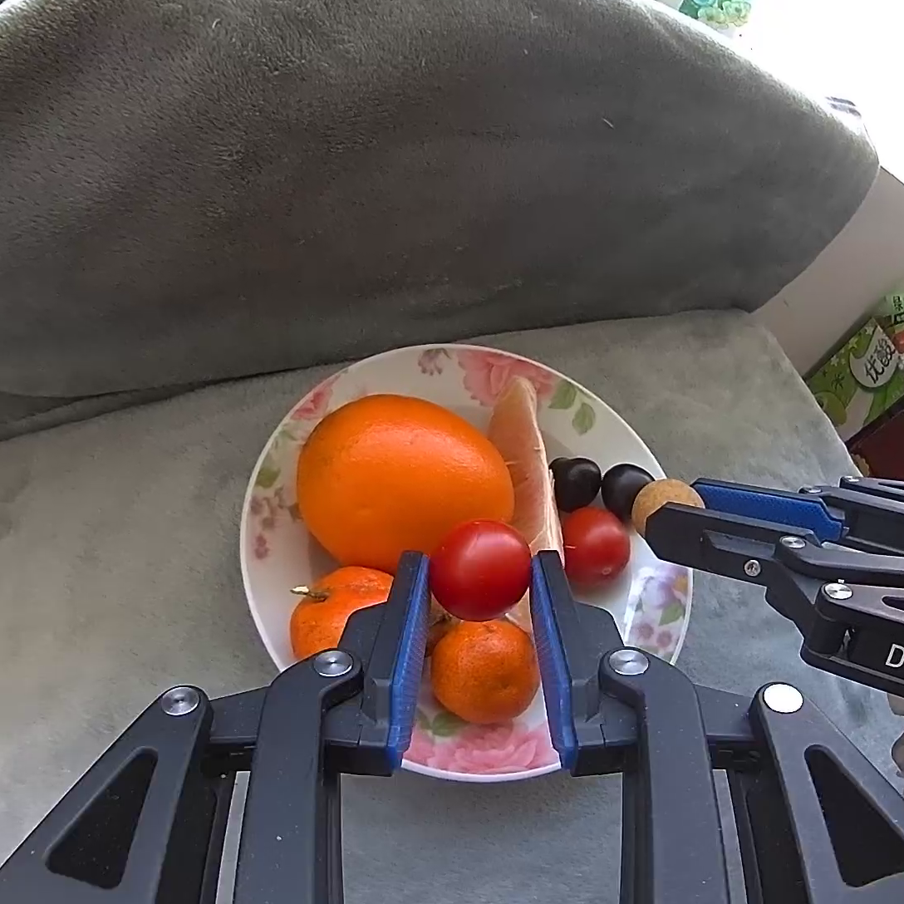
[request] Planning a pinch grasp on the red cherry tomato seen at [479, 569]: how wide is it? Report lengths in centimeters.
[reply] The red cherry tomato seen at [479, 569]: about 2.4 centimeters.
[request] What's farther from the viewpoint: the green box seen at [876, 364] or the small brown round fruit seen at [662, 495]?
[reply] The green box is further away.
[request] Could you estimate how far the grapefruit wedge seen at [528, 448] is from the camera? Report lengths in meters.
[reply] Close to 0.204 meters.
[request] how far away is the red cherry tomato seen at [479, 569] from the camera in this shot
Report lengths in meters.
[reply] It's about 0.111 meters away.
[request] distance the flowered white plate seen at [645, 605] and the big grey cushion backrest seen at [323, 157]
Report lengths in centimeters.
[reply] Best guess: 20.9 centimeters.
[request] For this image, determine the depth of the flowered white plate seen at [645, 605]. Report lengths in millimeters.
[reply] The camera is 197 millimeters from the flowered white plate seen at [645, 605].
